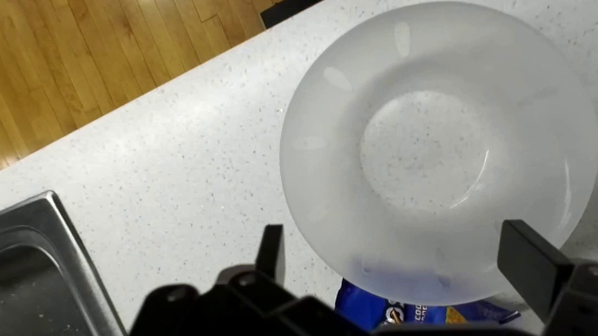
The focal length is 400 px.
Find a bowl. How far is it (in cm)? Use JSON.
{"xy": [441, 130], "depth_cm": 33.6}
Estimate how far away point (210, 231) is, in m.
0.402
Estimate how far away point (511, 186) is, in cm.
31.2
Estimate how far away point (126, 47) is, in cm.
131.8
